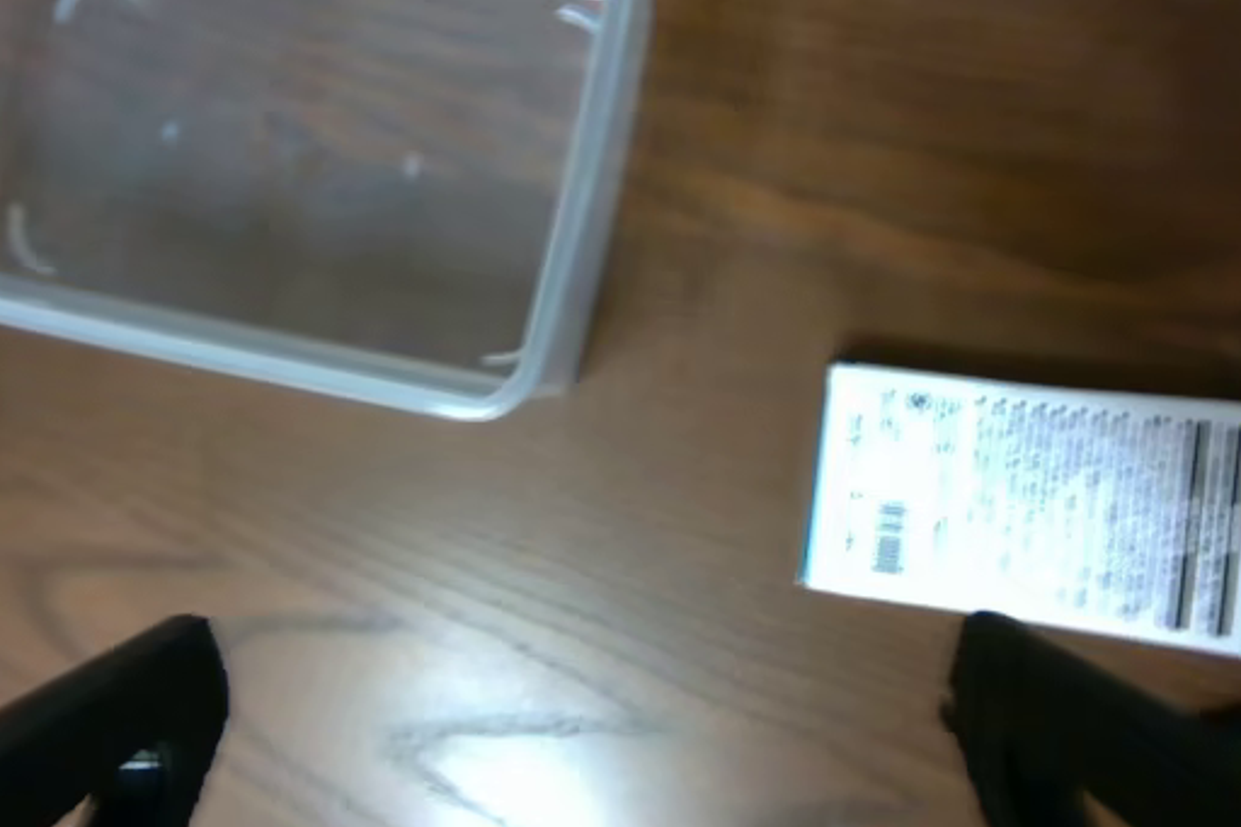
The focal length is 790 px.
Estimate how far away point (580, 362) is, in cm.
30.6
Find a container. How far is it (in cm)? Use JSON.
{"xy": [241, 175], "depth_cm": 34.3}
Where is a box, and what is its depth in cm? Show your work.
Pixel: (1065, 512)
Edges: (1064, 627), (1092, 391)
Span in the image = √((1092 − 1064)² + (627 − 391)²) = 238 px
True span ≈ 7.5 cm
Depth = focal length × true span ÷ span in the image = 790 × 7.5 ÷ 238 = 24.9 cm
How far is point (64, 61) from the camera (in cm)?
36.8
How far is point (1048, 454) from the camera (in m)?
0.248
